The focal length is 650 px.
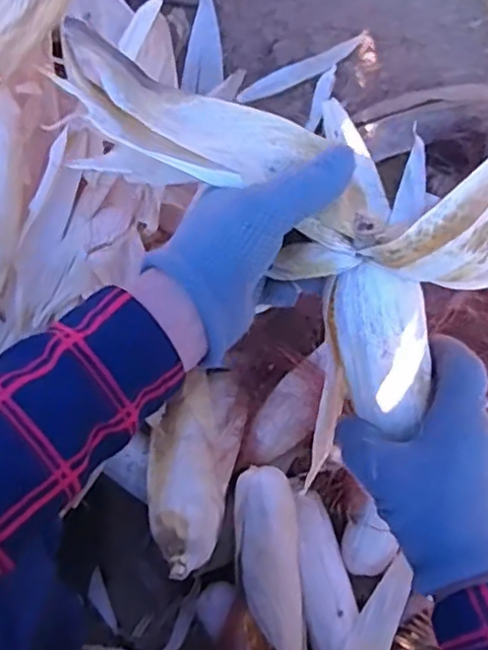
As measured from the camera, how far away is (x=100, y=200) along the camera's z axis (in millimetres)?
636

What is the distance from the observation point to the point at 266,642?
0.605 m

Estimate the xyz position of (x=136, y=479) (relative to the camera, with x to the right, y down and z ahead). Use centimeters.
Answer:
(-11.1, 16.0, 67.9)

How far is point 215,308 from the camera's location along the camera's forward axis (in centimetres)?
31.4

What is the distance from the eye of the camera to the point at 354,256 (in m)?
0.347

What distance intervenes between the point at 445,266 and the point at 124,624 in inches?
21.69

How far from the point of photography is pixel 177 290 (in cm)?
29.7

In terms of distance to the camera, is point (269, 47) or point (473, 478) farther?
point (269, 47)

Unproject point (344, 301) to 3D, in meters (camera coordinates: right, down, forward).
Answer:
(0.054, -0.013, 0.352)

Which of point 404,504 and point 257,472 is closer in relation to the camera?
point 404,504

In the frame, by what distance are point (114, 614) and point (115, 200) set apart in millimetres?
430

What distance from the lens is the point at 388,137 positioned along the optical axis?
65.7 centimetres

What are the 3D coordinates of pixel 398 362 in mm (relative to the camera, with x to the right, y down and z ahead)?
(84, 20, 355)

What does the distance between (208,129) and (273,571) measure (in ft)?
1.395

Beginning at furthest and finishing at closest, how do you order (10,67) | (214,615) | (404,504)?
(214,615) > (10,67) > (404,504)

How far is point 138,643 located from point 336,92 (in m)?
0.616

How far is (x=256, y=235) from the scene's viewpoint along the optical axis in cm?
31.8

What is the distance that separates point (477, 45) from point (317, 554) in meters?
0.563

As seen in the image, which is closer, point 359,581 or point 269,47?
point 359,581

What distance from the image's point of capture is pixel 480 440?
1.172 ft

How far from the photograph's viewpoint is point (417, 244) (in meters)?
0.316

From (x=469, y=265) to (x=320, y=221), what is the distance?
0.077 m

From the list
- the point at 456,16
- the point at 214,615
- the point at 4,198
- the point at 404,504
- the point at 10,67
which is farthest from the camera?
the point at 456,16
